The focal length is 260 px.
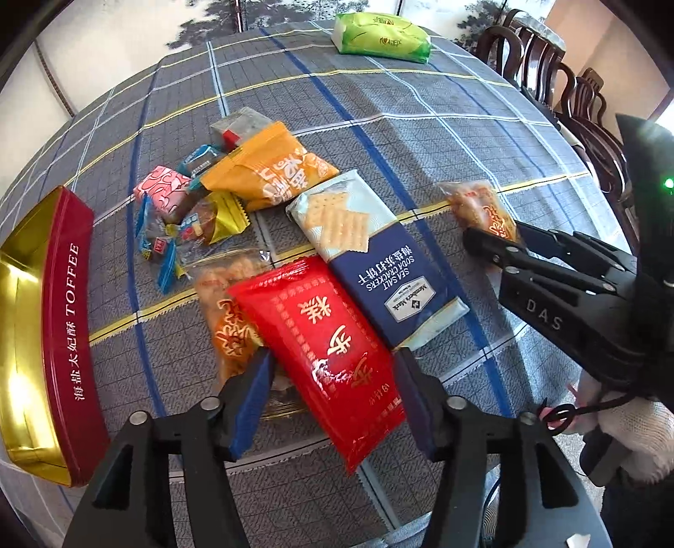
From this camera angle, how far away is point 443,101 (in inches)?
9.14

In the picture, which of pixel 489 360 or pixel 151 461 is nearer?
pixel 151 461

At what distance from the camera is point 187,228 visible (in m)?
0.135

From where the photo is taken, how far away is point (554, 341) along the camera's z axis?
0.078 meters

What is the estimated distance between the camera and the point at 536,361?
0.491 ft

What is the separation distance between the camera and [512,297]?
9.8cm

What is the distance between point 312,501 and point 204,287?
0.146 m

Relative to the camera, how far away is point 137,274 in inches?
5.70

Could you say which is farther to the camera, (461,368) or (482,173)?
(482,173)

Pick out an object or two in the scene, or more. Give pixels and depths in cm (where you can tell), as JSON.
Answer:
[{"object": "red packet", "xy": [320, 337], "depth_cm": 12.0}, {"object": "orange bag", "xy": [270, 169], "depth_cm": 13.4}, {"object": "red toffee tin", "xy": [72, 337]}]

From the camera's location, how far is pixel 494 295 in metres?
0.161

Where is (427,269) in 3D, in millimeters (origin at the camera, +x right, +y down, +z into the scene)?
(54, -10, 145)

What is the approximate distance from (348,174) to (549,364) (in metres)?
0.216

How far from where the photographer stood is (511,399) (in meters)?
0.141

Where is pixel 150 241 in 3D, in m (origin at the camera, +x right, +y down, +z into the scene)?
(-0.112, -0.027, 0.127)

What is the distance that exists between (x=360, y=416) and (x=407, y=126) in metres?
0.240

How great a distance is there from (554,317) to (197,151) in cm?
23.2
